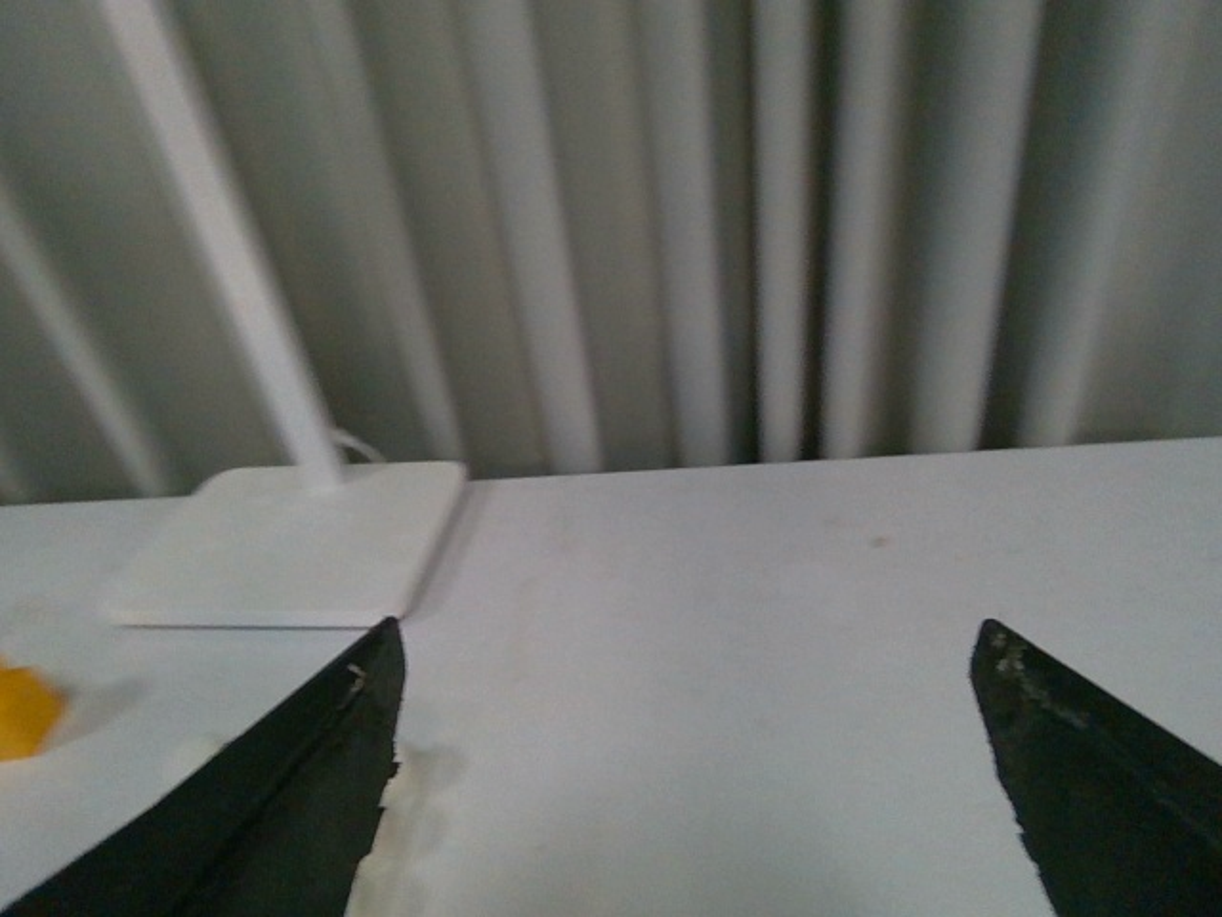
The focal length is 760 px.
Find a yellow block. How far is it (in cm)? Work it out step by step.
Location: (31, 707)
Opposite edges: (32, 669), (32, 755)
Size in pixels = 755 - 669 = 86 px
Physical size: about 4.6 cm
Distance = focal length * physical size / size in pixels = 760 * 4.6 / 86 = 40.7 cm
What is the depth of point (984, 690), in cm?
9.6
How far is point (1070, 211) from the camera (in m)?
0.471
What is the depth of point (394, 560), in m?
0.484
